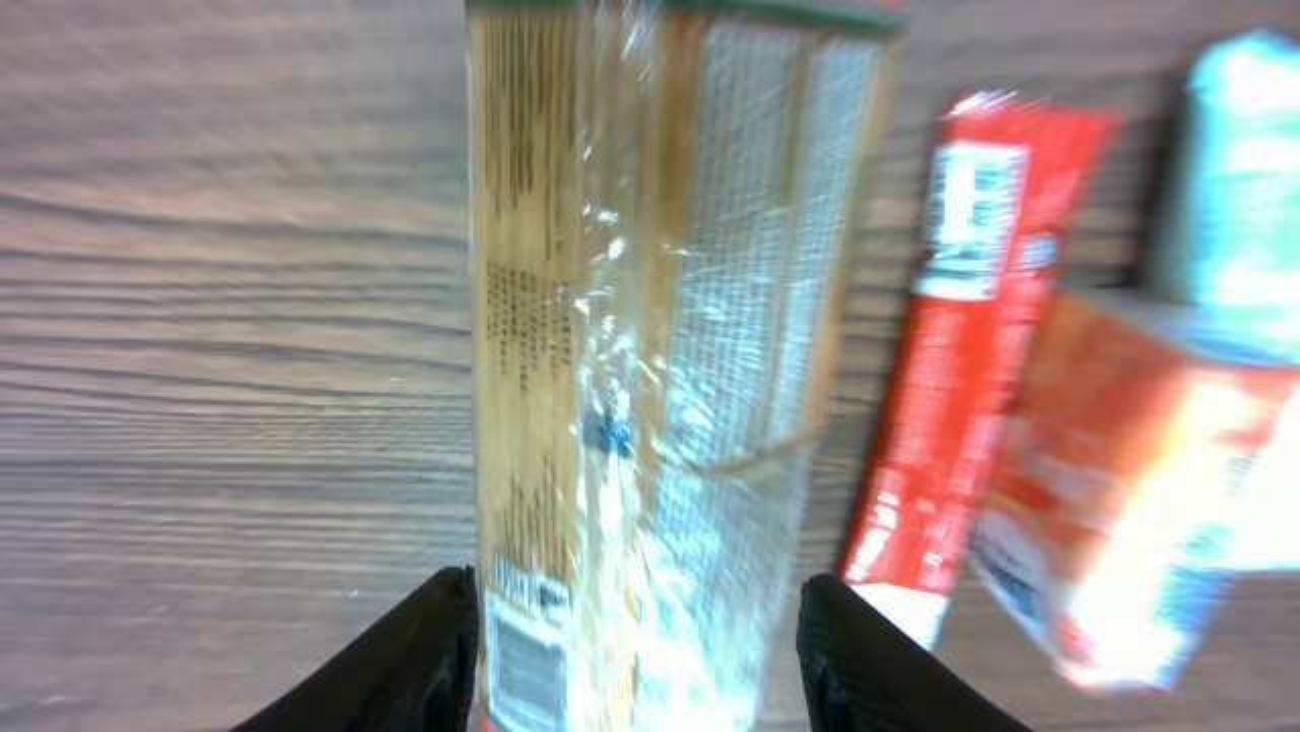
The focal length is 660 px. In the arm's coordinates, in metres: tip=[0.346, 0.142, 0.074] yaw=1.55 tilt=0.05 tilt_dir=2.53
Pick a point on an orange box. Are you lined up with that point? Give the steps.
Orange box: pixel (1152, 397)
Going straight down, the gripper lands at: (638, 462)
Error right in the image ≈ 0.092 m
Error up in the image ≈ 0.019 m
Image right, in the arm's axes = (cos(yaw), sin(yaw)) = (cos(1.55), sin(1.55)) = (0.021, 1.000)
Image up, in the arm's axes = (-sin(yaw), cos(yaw)) = (-1.000, 0.021)
Move = error right × image right + error up × image up = 0.092 × (0.021, 1.000) + 0.019 × (-1.000, 0.021) = (-0.017, 0.092) m
Target = tip + move = (0.346, 0.142) + (-0.017, 0.092) = (0.329, 0.234) m
Distance to move = √((-0.017)² + 0.092²) = 0.094 m
Lined up (within 0.02 m)? 0.094 ≥ 0.02, so no
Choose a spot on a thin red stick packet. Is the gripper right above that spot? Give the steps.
Thin red stick packet: pixel (1018, 153)
Going straight down, the gripper lands at: (638, 462)
Error right in the image ≈ 0.081 m
Error up in the image ≈ 0.057 m
Image right, in the arm's axes = (cos(yaw), sin(yaw)) = (cos(1.55), sin(1.55)) = (0.021, 1.000)
Image up, in the arm's axes = (-sin(yaw), cos(yaw)) = (-1.000, 0.021)
Move = error right × image right + error up × image up = 0.081 × (0.021, 1.000) + 0.057 × (-1.000, 0.021) = (-0.055, 0.082) m
Target = tip + move = (0.346, 0.142) + (-0.055, 0.082) = (0.291, 0.224) m
Distance to move = √((-0.055)² + 0.082²) = 0.099 m
Lined up (within 0.02 m)? 0.099 ≥ 0.02, so no
